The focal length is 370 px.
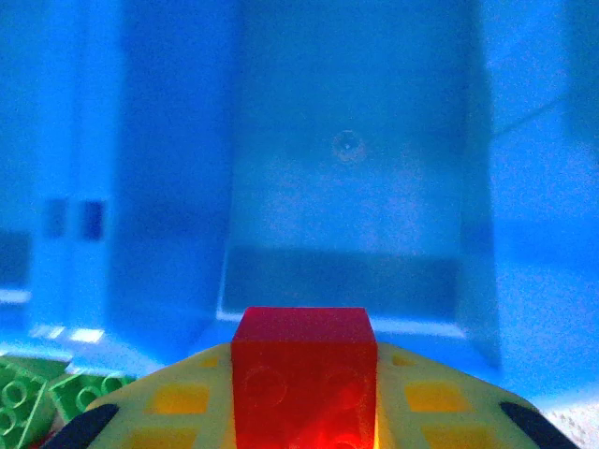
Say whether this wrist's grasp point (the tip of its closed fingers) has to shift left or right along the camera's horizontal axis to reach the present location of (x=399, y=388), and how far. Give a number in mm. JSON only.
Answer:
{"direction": "right", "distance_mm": 17}

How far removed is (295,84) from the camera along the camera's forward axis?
0.20 m

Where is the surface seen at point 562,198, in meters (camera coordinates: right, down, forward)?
(0.081, -0.009, 0.112)

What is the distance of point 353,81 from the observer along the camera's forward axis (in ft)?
0.65

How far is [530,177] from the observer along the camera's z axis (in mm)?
129

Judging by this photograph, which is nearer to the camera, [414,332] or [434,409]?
[434,409]

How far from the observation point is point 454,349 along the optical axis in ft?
0.56

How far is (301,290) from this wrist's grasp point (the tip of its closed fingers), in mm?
107

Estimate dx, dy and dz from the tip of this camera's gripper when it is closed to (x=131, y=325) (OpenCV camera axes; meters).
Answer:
(-0.053, -0.005, 0.018)

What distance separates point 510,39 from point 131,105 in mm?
148

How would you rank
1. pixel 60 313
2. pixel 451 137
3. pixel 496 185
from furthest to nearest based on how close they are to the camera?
1. pixel 451 137
2. pixel 496 185
3. pixel 60 313

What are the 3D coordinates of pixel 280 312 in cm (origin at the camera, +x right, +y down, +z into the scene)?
(-0.5, 2.0, 8.7)

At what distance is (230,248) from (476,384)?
0.504ft

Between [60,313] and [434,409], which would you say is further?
[60,313]

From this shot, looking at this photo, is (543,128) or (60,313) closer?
(60,313)

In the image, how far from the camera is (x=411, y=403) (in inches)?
2.61

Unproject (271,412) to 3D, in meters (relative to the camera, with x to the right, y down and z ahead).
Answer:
(-0.006, 0.037, 0.074)

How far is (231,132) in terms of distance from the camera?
0.656 feet

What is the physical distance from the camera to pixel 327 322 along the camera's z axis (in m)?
0.08

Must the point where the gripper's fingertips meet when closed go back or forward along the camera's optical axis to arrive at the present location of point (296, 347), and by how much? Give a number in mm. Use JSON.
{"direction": "back", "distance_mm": 20}

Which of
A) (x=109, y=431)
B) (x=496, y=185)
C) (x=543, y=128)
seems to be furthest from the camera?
(x=496, y=185)

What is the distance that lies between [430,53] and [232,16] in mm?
106

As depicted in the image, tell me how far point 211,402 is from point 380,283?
0.14 meters

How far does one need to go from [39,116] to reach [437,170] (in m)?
0.17

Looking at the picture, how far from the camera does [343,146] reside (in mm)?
198

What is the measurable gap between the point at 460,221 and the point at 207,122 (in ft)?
0.45

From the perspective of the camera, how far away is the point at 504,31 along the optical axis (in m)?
0.15
